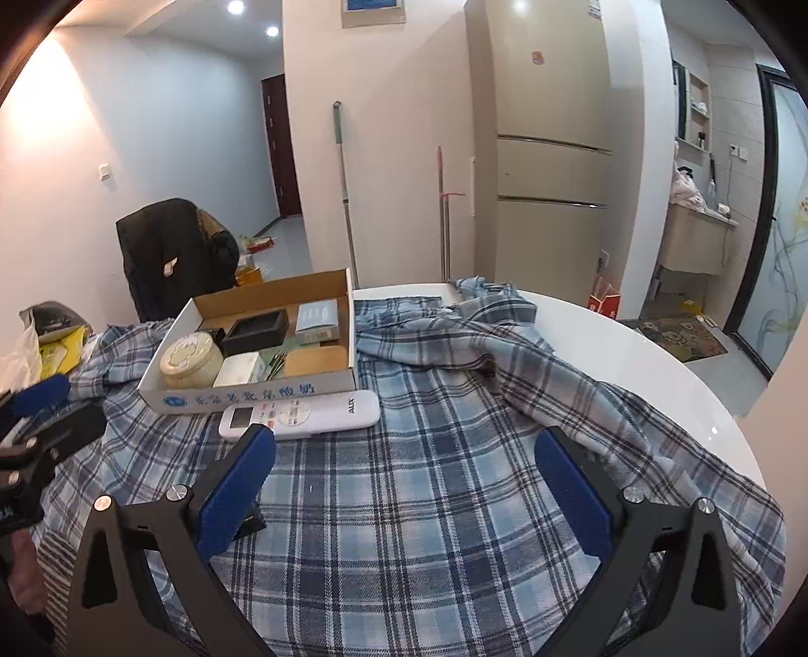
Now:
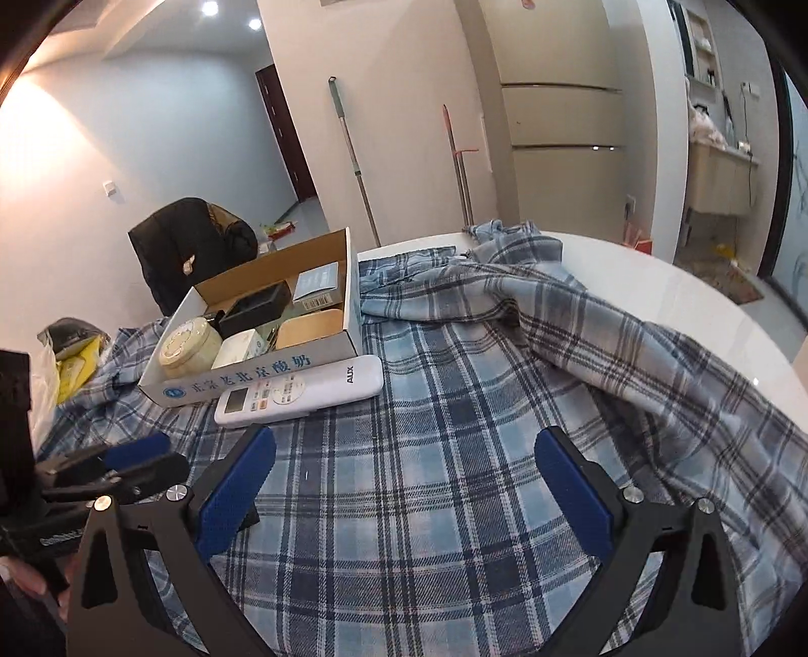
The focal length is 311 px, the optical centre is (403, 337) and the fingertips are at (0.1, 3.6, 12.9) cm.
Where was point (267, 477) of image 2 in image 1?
[267, 481]
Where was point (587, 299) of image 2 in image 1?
[553, 362]
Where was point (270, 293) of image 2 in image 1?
[272, 320]
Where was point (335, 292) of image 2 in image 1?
[335, 329]
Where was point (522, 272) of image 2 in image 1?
[502, 332]
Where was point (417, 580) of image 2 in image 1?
[410, 576]
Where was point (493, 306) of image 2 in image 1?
[475, 359]
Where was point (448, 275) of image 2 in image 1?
[437, 327]
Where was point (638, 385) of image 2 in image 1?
[588, 432]
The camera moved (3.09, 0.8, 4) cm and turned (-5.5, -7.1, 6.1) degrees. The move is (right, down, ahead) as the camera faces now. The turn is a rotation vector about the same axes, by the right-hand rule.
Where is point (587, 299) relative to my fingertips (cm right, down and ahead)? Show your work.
In image 1: (553, 362)
Lens distortion: too large to triangulate
Depth by eye ≈ 16.8 cm
Right of the camera ≈ 11.4 cm
Down from the camera ≈ -2.3 cm
From the fingertips = (right, down, depth) - fingertips = (11.4, -2.3, 16.8) - (0.1, 3.6, 12.9) = (11.3, -5.9, 3.9) cm
Between the fingers? no
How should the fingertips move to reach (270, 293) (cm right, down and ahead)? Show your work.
In image 1: (272, 320)
Lens distortion: small
Corrected for the turn = (272, 320) rotated by (5.5, 7.1, -6.1) degrees = (312, 303)
Disparity in x = 312 - 270 = 42 px
Pixels from centre = 312 - 403 = -91 px
Depth = (focal length × move right - pixels from centre × move ahead) / disparity = (311 × 3.09 - (-91) × 4) / 42 = (960.99 - (-364)) / 42 = 1324.99 / 42 = 31.5 cm
Right of the camera ≈ -14.4 cm
Down from the camera ≈ -4.8 cm
From the fingertips = (right, down, depth) - fingertips = (-14.4, -4.8, 31.5) - (0.1, 3.6, 12.9) = (-14.5, -8.4, 18.6) cm
Between the fingers? no
